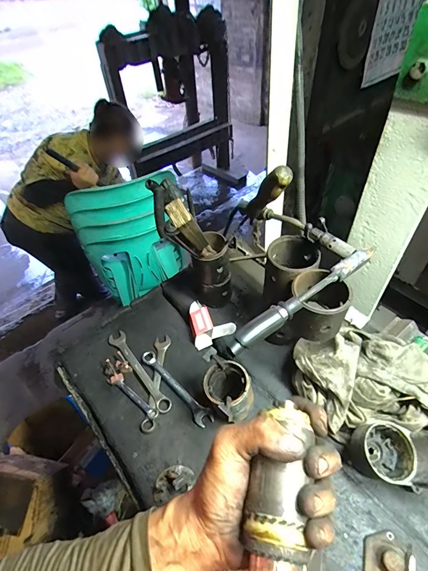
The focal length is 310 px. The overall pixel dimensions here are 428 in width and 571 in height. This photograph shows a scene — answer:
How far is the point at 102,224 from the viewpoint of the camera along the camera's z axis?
3.495ft

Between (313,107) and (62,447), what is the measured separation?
2.236m

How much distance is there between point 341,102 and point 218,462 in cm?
227.6

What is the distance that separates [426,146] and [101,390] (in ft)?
2.537

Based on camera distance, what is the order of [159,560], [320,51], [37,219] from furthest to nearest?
1. [320,51]
2. [37,219]
3. [159,560]

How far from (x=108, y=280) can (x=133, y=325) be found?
26.70 inches

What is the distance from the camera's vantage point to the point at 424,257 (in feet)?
3.200

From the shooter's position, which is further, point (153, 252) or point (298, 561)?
point (153, 252)

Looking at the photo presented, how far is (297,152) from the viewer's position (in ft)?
1.941

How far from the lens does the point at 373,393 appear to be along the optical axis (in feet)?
1.567

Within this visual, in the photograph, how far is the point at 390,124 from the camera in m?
0.576

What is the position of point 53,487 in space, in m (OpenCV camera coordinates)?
(-0.545, 0.687, 1.065)

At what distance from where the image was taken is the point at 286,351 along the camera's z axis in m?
0.665

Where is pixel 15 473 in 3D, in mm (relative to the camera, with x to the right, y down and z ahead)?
(-656, 624, 1041)

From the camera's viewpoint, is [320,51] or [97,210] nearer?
[97,210]

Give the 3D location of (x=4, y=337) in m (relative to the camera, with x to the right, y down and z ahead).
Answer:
(-1.473, 0.364, 2.210)

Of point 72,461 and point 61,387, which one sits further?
point 61,387

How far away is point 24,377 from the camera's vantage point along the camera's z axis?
1.692 metres

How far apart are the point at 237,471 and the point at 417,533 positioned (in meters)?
0.428

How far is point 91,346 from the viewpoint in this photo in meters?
0.726

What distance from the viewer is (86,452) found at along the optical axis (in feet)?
4.111

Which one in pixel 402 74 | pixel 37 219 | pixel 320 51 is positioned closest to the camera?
pixel 402 74

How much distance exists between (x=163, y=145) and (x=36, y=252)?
1458 mm
